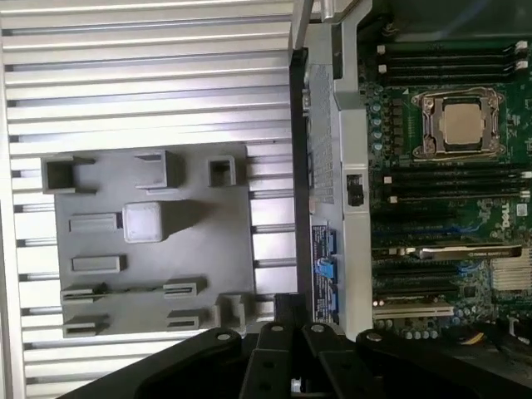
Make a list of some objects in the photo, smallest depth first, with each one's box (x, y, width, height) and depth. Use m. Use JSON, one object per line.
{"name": "white square block", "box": [122, 201, 42, 43], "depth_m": 0.229}
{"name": "green computer motherboard", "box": [359, 38, 173, 301], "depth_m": 0.344}

